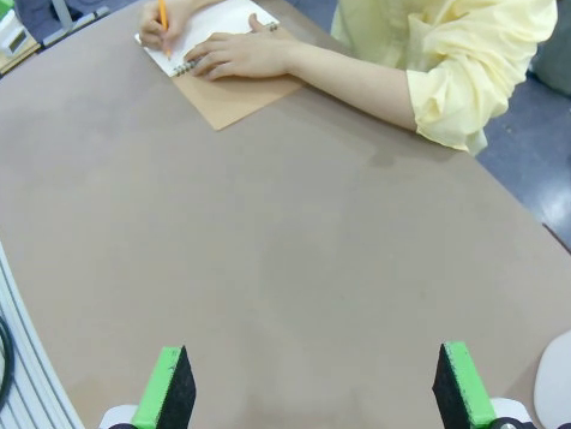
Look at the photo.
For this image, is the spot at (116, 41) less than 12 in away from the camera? no
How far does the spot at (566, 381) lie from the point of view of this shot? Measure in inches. 13.5
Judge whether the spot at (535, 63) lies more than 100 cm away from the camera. yes
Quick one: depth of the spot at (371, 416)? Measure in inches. 16.0
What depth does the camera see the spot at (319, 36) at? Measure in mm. 682
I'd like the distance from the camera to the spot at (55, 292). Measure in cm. 47.4
